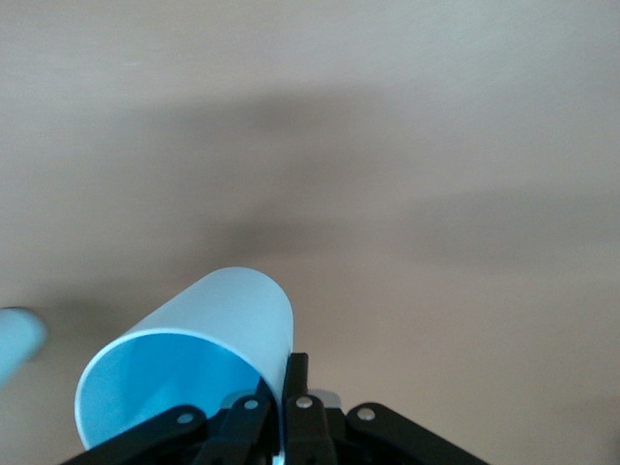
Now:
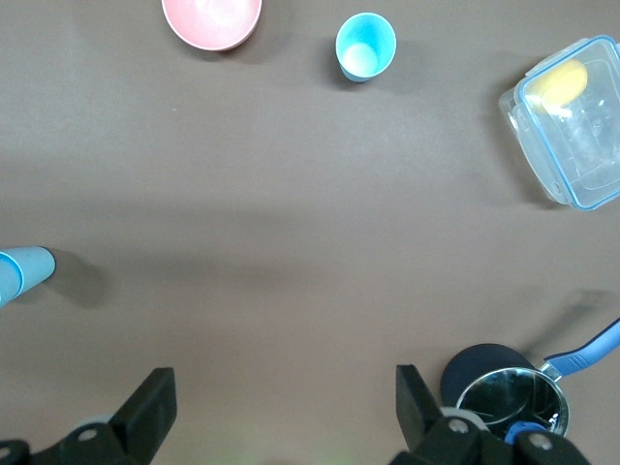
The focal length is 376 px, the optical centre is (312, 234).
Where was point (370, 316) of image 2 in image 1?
[525, 359]
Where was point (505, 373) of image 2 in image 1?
out of view
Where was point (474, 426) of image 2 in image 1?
on the gripper
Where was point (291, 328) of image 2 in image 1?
[394, 384]
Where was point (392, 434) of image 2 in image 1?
out of view
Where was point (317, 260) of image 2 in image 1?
[428, 287]
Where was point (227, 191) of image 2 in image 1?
[258, 197]
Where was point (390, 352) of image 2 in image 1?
[560, 405]
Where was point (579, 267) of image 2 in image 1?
out of view
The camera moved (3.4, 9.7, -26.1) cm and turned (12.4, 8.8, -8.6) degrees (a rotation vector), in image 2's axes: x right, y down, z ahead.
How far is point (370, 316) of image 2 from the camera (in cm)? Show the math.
Match in image 1: (525, 359)
Lens distortion: small
Without the rotation = (525, 359) rotated by (-12.4, -8.8, 8.6) degrees = (445, 473)
Shift in y = 473 - 316 = 157 px
Pixels from centre = 473 - 234 = 239 px
Depth = (focal length * move down - pixels from centre * move ahead) / shift = (376 * 9.7 - 239 * (-26.1)) / 157 = (3647.2 - (-6237.9)) / 157 = 9885.1 / 157 = 63.0 cm
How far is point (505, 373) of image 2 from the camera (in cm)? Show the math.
Match in image 1: out of view, so can't triangulate
Depth by eye: about 54.7 cm
